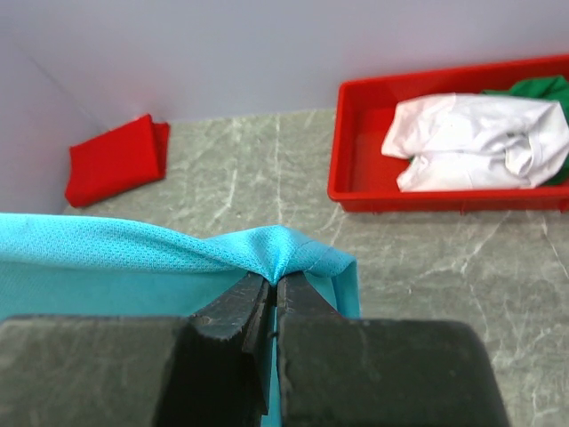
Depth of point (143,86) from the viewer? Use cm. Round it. 87 cm
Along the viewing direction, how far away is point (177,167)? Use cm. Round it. 86 cm
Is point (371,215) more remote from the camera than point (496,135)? Yes
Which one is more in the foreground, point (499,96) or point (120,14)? Point (499,96)
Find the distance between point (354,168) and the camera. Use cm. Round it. 69 cm
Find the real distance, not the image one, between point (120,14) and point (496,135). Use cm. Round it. 75 cm
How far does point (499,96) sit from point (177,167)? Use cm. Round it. 70 cm
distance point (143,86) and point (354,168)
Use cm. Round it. 57 cm
